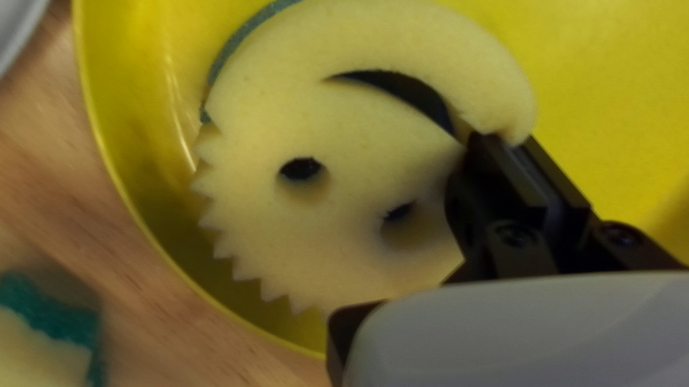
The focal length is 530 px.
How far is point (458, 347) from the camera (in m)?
0.070
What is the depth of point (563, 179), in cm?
12.6
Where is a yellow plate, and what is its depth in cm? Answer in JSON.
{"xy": [151, 183], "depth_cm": 16.9}
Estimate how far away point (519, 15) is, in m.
0.173
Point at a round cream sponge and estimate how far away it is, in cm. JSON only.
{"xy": [347, 114], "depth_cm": 14.0}
